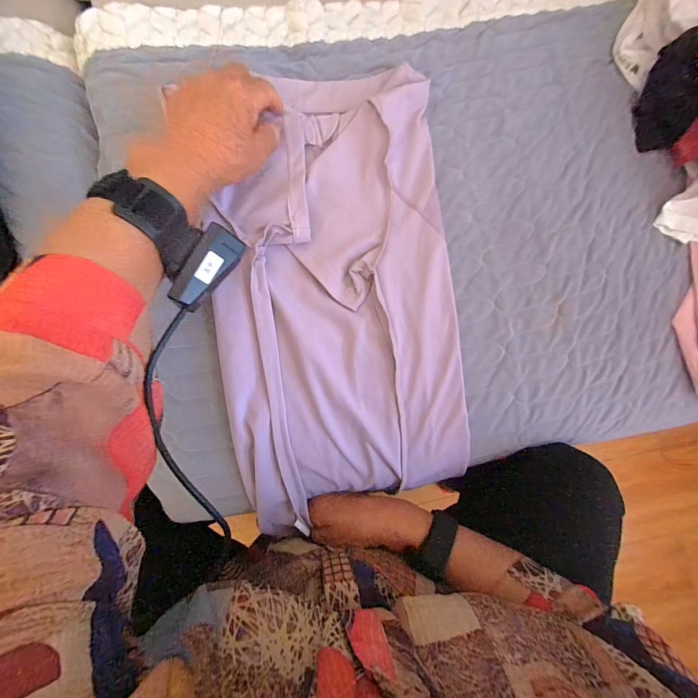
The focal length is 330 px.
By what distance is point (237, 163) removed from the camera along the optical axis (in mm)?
262

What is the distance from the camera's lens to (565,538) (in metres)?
0.354

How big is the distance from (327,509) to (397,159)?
1.224 feet

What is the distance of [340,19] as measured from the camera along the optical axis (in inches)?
13.77

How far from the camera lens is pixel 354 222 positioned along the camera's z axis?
0.337 m

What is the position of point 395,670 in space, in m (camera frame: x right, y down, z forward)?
(0.027, 0.185, 0.187)

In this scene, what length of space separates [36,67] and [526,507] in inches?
28.57

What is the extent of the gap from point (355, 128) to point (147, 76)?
216mm

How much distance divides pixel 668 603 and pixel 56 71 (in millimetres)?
1534

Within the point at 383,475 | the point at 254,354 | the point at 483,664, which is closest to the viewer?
the point at 483,664

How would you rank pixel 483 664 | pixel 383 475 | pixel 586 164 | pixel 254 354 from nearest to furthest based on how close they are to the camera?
pixel 483 664 < pixel 254 354 < pixel 383 475 < pixel 586 164

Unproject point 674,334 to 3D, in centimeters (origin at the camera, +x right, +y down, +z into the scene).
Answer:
(36.7, -1.6, 36.8)

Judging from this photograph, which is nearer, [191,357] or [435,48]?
[191,357]

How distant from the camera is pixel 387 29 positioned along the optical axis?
1.181 feet

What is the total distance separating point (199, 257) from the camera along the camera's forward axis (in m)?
0.247

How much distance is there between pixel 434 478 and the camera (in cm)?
36.2

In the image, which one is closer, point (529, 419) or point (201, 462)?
point (201, 462)

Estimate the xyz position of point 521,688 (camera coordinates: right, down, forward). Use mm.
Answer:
(97, 191, 183)

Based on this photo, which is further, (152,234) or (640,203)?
(640,203)

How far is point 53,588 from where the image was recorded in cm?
12.6

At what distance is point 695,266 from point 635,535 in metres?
0.790

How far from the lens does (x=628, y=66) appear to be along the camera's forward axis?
393 mm

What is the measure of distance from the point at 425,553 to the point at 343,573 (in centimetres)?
8.4
